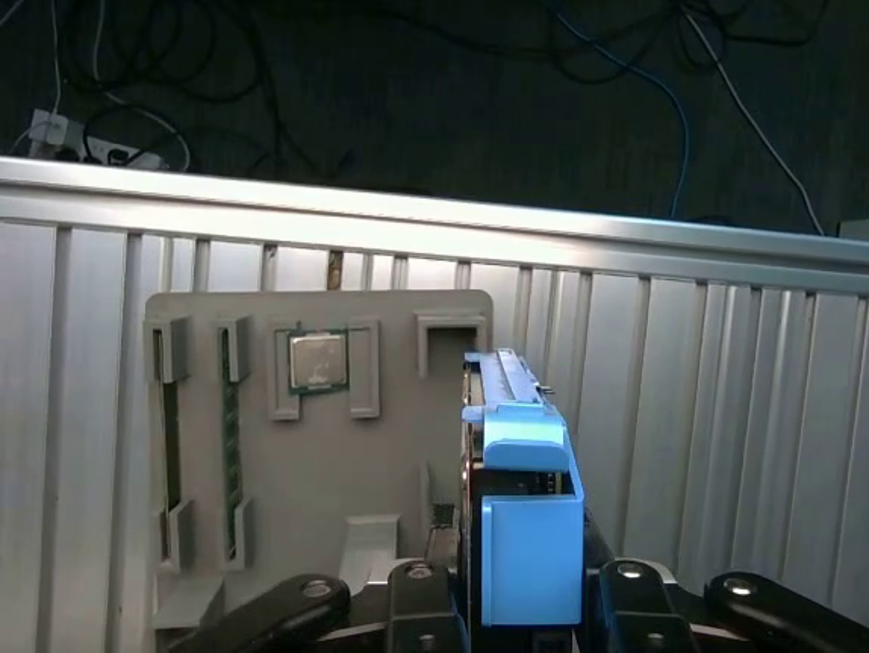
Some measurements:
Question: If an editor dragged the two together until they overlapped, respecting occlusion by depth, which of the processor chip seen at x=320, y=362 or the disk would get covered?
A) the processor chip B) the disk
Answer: A)

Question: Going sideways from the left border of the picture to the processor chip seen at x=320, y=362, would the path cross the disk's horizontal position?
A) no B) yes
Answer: A)

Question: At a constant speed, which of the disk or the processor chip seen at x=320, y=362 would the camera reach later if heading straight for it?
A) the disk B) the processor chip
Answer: B)

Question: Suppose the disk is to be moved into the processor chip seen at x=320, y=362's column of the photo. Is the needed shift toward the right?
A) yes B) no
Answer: B)

